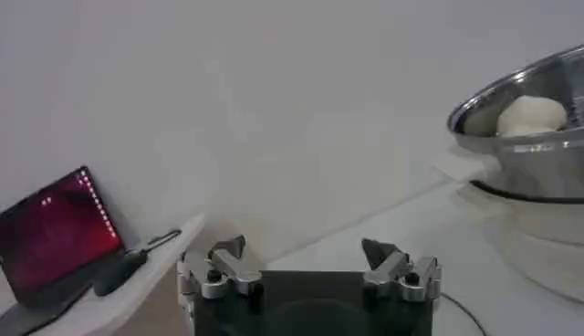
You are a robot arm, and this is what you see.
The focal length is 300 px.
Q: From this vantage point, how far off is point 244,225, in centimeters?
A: Approx. 79.1 centimeters.
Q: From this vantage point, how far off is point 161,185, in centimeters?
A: Approx. 77.2 centimeters.
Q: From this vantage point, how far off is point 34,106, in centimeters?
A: Approx. 73.5 centimeters.
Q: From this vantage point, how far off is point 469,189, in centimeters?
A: Approx. 39.4 centimeters.
